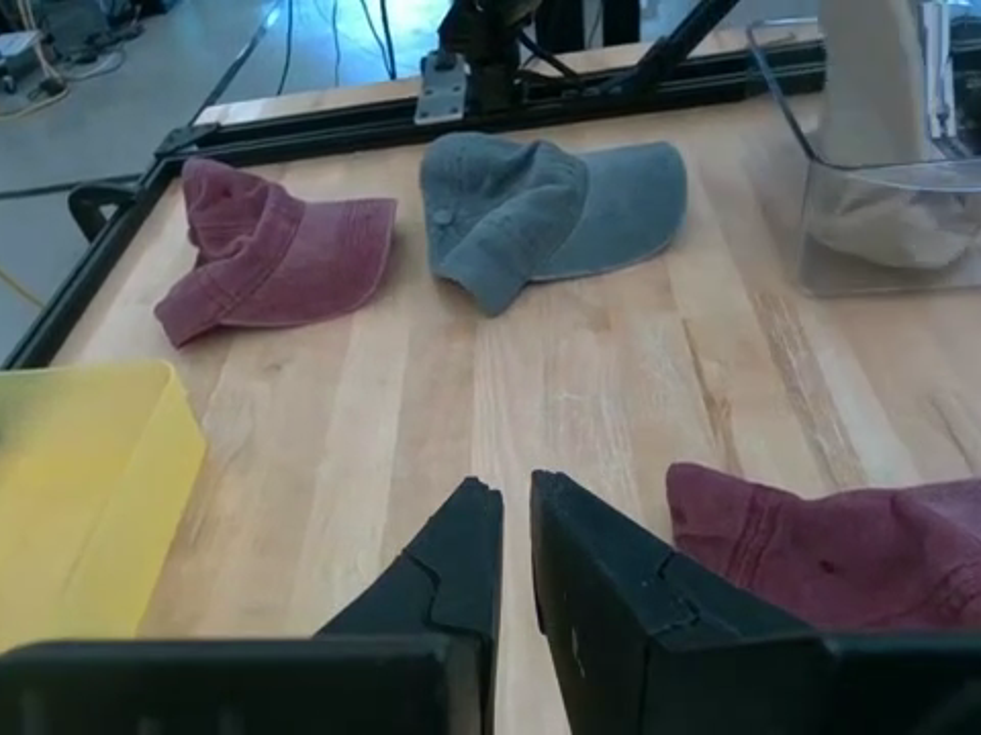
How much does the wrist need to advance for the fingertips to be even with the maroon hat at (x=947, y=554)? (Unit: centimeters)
11.4 centimetres
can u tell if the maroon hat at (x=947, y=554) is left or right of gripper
right
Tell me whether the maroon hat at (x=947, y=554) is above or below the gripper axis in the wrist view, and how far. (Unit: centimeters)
down 9.4 centimetres
